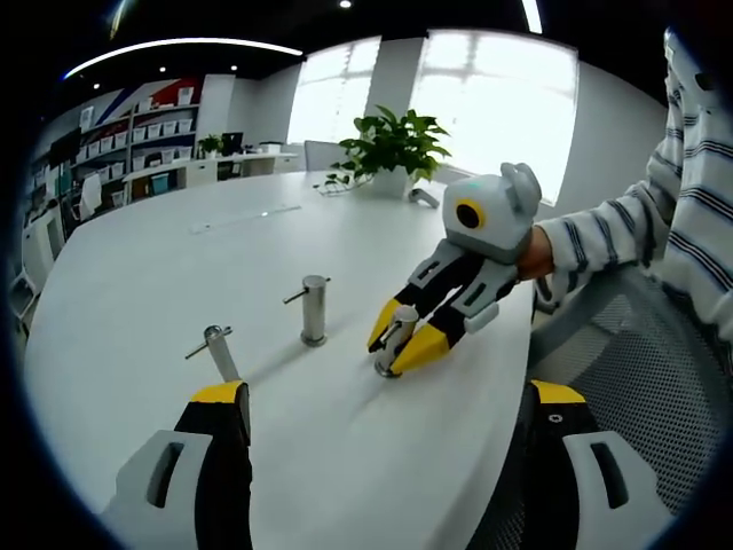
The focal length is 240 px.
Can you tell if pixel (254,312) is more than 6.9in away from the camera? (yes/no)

Yes.

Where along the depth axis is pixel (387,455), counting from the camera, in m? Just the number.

0.136

